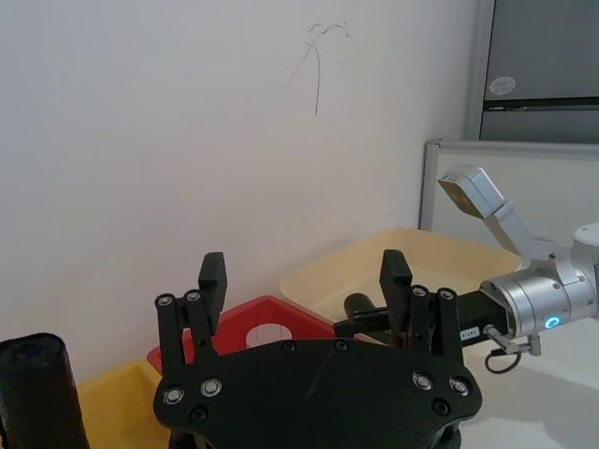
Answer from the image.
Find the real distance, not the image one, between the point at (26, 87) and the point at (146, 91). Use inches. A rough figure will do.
5 inches.

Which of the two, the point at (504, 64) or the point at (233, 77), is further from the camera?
The point at (504, 64).

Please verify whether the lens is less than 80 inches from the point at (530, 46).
Yes.

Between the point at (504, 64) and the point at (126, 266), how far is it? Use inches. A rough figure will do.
47 inches.

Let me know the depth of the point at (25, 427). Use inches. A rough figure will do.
10 inches.

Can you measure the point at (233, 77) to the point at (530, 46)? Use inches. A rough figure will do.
39 inches.

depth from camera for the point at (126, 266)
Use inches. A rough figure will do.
17 inches.

